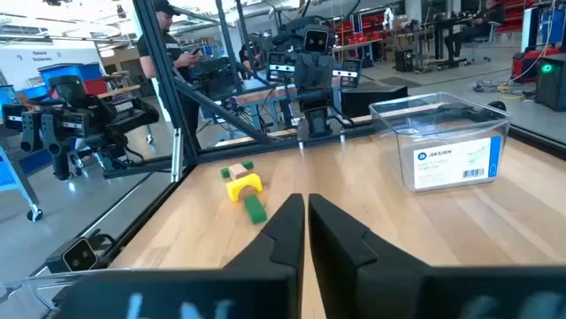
Question: In this image, is point (x=441, y=18) over 230 centimeters away from the camera? Yes or no?
Answer: Yes

Question: In this image, is point (x=391, y=159) over 90 centimeters away from the camera? Yes or no?
Answer: No

Question: In this image, is point (x=54, y=272) over 80 centimeters away from the camera? Yes or no?
Answer: No

Question: In this image, is point (x=116, y=120) over 40 centimeters away from the camera? Yes or no?
Answer: Yes

Question: In this image, is point (x=390, y=111) over 100 centimeters away from the camera? Yes or no?
Answer: No

Question: In this image, is point (x=149, y=221) over 110 centimeters away from the camera? Yes or no?
Answer: No

Question: Along the viewing direction, how far away is point (x=532, y=217)?
Answer: Approx. 33.5 centimeters

